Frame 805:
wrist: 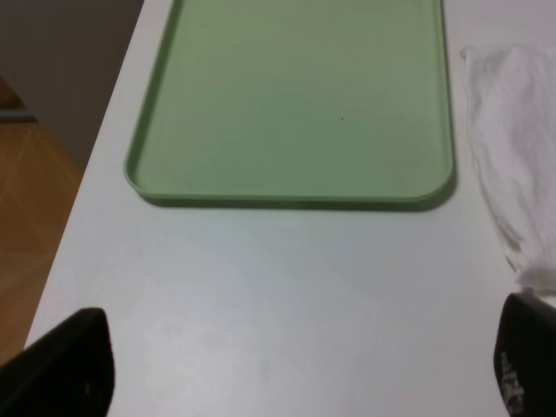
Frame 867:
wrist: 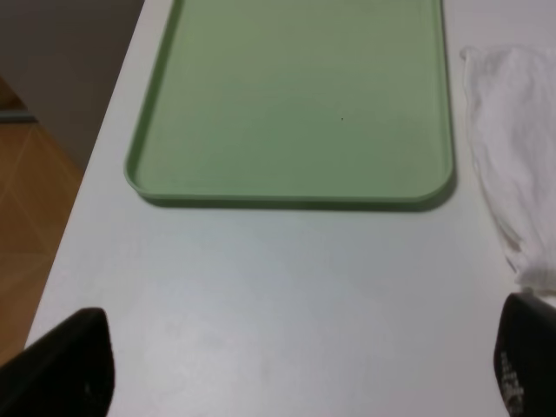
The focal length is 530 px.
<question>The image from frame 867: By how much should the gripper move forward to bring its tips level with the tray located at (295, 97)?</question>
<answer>The tray located at (295, 97): 34.8 cm.</answer>
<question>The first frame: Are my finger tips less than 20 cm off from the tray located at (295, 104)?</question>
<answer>no</answer>
